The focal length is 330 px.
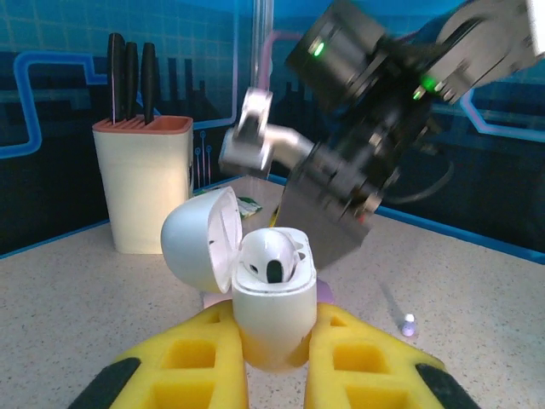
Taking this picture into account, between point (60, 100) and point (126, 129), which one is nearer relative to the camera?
point (126, 129)

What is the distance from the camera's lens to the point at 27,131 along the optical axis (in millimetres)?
521

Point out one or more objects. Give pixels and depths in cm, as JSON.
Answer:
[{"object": "white charging case", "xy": [274, 294], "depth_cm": 6.9}]

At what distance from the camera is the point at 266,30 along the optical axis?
83.6 centimetres

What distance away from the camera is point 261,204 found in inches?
29.60

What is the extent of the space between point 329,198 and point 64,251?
0.50 metres

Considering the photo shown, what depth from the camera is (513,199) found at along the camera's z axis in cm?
64.0

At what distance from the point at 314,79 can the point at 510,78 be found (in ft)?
1.74

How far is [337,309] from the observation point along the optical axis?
82 mm

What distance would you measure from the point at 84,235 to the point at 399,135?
549mm

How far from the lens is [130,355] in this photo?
0.199 feet

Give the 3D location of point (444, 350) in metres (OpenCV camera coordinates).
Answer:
(0.203, 0.172, 0.385)

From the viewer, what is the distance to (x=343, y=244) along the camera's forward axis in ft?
0.66

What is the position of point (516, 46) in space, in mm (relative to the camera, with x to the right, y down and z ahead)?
(169, -109, 227)

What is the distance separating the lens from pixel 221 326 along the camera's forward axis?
71 mm

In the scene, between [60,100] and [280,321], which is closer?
[280,321]

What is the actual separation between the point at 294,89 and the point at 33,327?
732 mm

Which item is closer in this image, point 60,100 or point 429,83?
point 429,83
